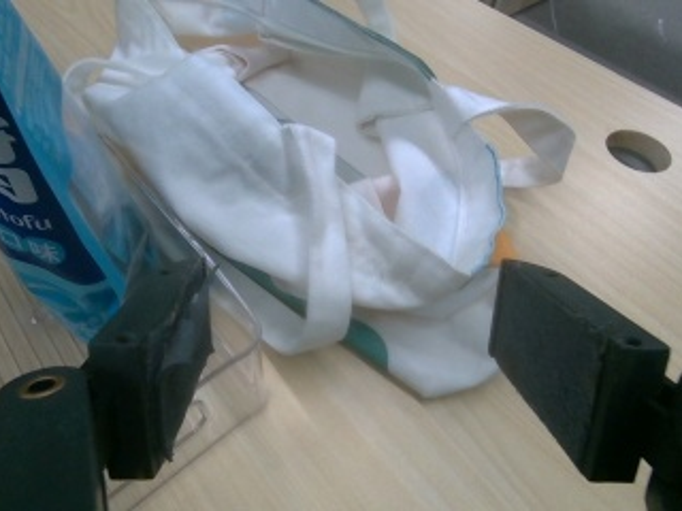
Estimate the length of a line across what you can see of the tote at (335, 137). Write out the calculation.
Actual size ≈ 17.6 cm
Opposite edges: (237, 289), (396, 44)
Size in the image = √((396 − 237)² + (289 − 44)²) = 292 px
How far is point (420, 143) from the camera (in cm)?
28.3
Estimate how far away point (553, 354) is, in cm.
8.1
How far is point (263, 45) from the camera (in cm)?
35.8
